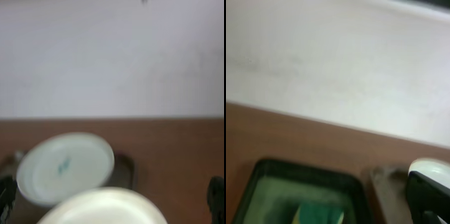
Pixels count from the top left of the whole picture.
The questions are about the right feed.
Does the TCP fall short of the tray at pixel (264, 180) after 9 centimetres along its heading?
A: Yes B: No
A
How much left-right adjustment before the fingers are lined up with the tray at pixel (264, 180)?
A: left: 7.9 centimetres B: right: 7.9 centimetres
A
